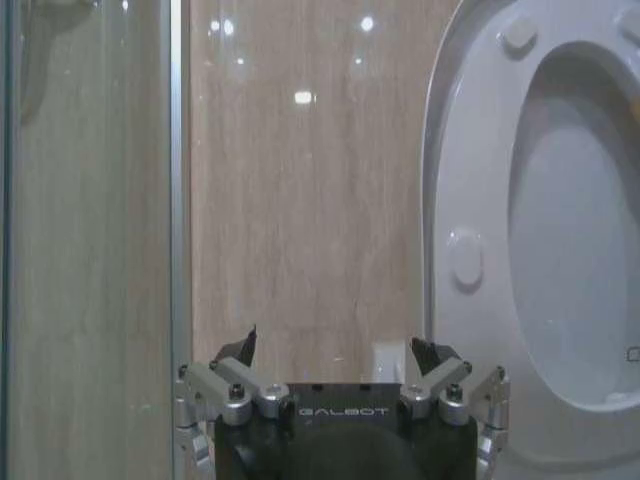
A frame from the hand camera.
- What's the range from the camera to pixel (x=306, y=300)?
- About 70.4 centimeters.
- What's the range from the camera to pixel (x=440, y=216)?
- About 39.4 centimeters.
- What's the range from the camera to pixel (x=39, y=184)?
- About 68.1 centimeters.
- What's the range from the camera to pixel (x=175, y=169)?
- About 67.2 centimeters.
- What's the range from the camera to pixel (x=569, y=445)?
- About 35.7 centimeters.
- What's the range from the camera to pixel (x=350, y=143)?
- About 73.8 centimeters.
